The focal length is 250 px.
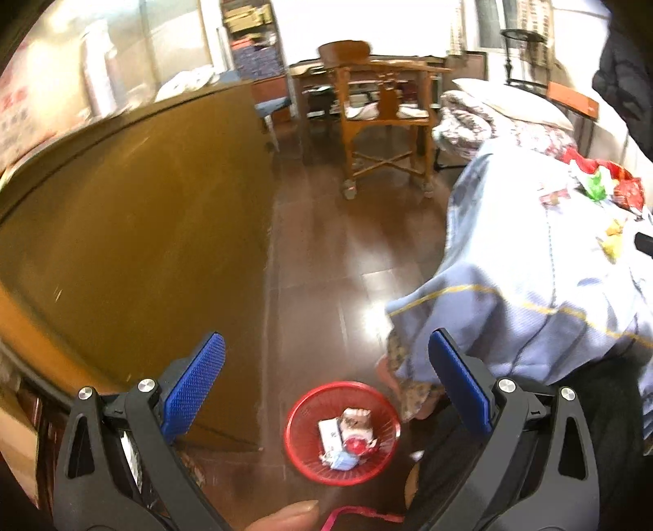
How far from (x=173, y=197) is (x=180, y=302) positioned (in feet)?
0.529

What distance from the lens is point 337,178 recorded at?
1.467 meters

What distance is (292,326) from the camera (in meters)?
0.772

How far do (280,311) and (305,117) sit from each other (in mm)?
1289

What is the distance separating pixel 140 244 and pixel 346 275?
2.390 ft

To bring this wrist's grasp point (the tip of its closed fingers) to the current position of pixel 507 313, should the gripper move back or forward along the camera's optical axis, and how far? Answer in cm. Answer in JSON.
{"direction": "forward", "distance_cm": 5.1}

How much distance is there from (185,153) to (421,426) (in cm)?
78.8

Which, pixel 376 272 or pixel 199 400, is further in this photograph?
pixel 376 272

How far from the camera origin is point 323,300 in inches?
32.86

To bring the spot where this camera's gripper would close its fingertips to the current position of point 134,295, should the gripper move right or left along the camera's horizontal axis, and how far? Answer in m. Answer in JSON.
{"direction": "left", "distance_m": 0.216}

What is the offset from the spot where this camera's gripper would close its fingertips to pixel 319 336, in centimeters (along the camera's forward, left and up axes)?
(60.8, 2.3, -19.0)

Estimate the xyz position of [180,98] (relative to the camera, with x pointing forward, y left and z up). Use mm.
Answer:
(330, 270, 300)

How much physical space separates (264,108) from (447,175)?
149.0cm

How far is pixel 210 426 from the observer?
304 mm

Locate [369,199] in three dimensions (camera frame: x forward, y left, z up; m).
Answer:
(1.256, -0.216, 0.324)

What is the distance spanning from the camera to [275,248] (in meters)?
1.058

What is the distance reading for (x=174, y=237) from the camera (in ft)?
1.065

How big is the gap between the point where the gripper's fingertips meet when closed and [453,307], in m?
0.153

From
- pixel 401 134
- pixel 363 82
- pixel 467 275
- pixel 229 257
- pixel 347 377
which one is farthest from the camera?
pixel 401 134

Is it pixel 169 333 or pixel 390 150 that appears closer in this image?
pixel 169 333

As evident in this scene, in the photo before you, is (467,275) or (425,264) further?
(425,264)

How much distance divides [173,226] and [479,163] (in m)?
0.596

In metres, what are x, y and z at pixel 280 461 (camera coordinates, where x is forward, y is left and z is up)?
(0.471, 0.115, -0.494)

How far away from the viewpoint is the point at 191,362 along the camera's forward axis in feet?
0.257

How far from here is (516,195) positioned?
281 millimetres

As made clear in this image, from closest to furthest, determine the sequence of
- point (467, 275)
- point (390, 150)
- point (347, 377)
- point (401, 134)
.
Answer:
point (467, 275)
point (347, 377)
point (390, 150)
point (401, 134)

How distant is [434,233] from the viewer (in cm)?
101.9
